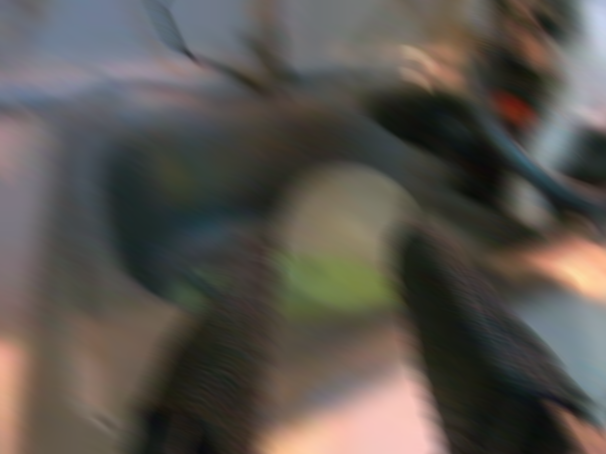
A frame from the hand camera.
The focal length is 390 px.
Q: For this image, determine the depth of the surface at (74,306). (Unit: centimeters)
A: ~18.7 cm
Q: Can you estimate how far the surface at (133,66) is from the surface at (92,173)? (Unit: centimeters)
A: ~23.4 cm
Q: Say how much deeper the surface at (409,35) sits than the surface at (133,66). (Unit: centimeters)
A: ~17.5 cm
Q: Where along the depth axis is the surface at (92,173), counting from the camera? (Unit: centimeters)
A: ~32.7 cm
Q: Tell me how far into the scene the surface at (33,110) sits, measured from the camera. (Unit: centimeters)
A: ~44.4 cm
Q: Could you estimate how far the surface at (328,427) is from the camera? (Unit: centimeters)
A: ~14.1 cm
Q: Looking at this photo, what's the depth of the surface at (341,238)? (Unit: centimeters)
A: ~51.7 cm
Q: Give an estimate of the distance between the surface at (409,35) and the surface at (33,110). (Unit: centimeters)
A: ~58.5 cm
